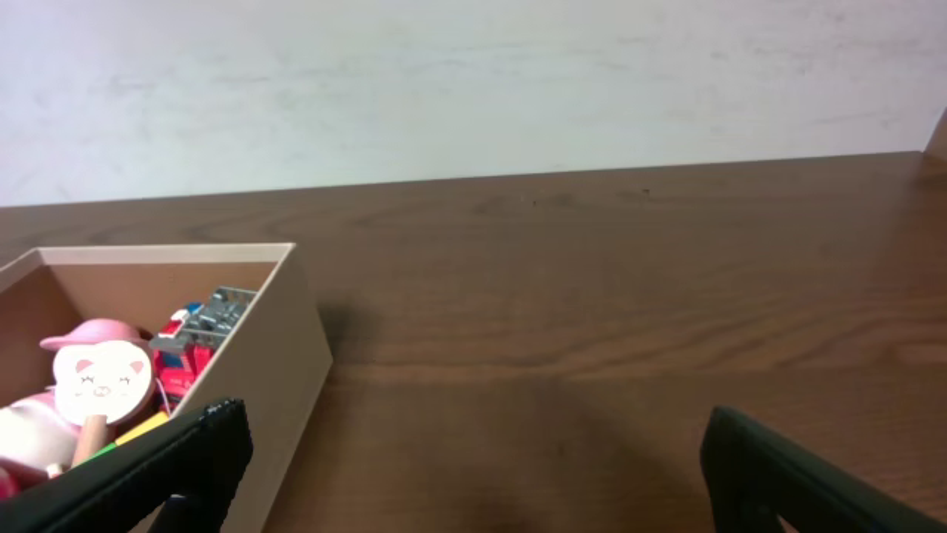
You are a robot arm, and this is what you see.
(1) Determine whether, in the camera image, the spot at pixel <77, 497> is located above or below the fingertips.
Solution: below
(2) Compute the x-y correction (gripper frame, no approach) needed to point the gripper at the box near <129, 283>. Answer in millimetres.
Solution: 224 millimetres left, 70 millimetres down
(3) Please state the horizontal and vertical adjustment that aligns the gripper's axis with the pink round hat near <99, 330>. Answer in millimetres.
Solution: 233 millimetres left, 91 millimetres down
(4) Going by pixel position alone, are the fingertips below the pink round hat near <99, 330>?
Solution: yes
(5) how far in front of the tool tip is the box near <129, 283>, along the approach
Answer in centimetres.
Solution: 20.5 centimetres
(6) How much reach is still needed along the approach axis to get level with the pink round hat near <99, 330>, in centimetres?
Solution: 18.0 centimetres
